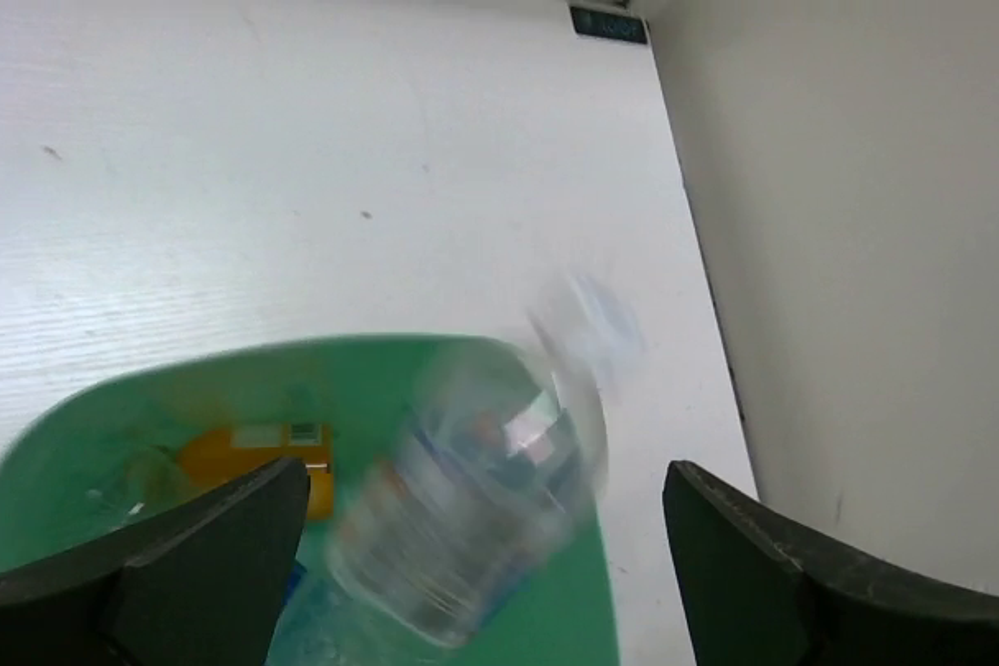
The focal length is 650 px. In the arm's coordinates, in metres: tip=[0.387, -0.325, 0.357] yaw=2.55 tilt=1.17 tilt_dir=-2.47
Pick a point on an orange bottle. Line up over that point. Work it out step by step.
Orange bottle: pixel (224, 453)
Spot straight below the gripper: (205, 504)
Gap right in the picture ≈ -0.002 m
Gap up in the picture ≈ 0.029 m
Picture right, in the arm's axes = (cos(yaw), sin(yaw)) = (cos(2.55), sin(2.55)) = (-0.830, 0.558)
Picture up, in the arm's axes = (-sin(yaw), cos(yaw)) = (-0.558, -0.830)
Move = gap right * picture right + gap up * picture up = -0.002 * (-0.830, 0.558) + 0.029 * (-0.558, -0.830) = (-0.015, -0.025) m
New position = tip + move = (0.387, -0.325) + (-0.015, -0.025) = (0.372, -0.350) m
Length of the move = sqrt((-0.015)^2 + (-0.025)^2) = 0.029 m
Lined up before moving (within 0.02 m)? 0.029 >= 0.02, so no
